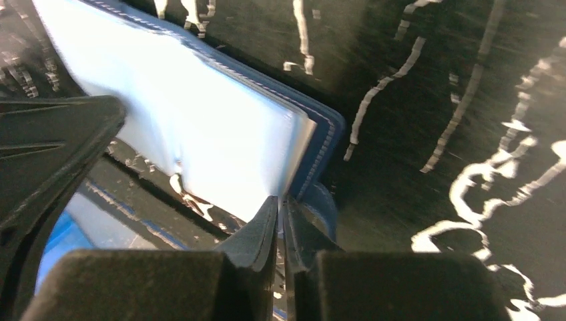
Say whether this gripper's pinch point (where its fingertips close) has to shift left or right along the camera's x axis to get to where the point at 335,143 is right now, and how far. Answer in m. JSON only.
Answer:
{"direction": "right", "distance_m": 0.022}

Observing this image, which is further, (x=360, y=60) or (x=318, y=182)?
(x=318, y=182)

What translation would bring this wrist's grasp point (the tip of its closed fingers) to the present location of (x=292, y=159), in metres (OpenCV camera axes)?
(0.006, -0.021, -0.024)

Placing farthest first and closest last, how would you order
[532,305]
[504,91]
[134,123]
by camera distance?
1. [134,123]
2. [532,305]
3. [504,91]

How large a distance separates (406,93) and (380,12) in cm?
2.5

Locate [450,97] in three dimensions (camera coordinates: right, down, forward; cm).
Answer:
(5.0, -1.9, 8.5)

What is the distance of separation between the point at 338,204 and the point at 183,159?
0.092 metres

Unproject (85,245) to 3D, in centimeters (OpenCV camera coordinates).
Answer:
(-38.8, 15.9, 56.0)

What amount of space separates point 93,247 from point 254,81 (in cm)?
64.4

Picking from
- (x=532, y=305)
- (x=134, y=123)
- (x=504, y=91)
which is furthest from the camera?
(x=134, y=123)

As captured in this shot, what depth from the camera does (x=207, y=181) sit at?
172 mm

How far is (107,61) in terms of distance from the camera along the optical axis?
142 millimetres

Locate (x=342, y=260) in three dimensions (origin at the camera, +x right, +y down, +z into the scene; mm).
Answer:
(7, 11, 33)

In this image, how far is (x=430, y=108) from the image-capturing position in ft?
0.296

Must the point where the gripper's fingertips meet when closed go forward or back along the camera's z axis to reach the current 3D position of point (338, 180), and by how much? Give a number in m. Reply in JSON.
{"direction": "back", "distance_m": 0.019}

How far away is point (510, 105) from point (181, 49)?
113 mm

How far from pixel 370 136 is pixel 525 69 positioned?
4.8 centimetres

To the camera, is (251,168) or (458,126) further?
(251,168)

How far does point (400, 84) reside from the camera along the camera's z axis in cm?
9.0

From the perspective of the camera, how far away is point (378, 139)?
106 millimetres

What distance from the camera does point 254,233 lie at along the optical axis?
94 mm

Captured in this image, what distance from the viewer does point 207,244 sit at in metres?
0.270

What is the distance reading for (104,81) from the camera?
0.155 meters

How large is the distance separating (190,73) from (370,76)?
0.073 metres

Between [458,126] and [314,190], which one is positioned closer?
[458,126]

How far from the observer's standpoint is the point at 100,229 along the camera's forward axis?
1.465ft

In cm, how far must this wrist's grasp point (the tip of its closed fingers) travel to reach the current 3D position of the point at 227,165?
3.3
